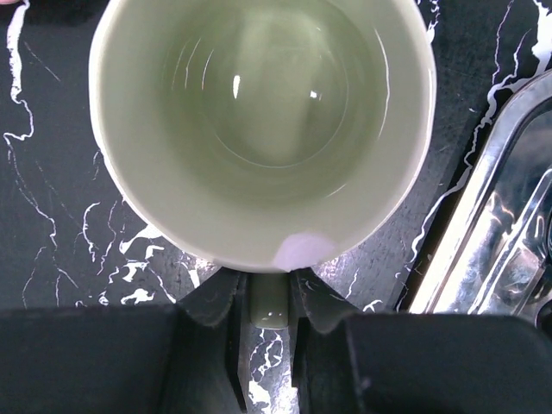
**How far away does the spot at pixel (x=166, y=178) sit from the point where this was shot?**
4.1 in

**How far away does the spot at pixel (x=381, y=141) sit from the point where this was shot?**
4.3 in

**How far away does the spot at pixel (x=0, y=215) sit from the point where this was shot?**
8.0 in

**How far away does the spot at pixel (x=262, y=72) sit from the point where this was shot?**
5.7 in

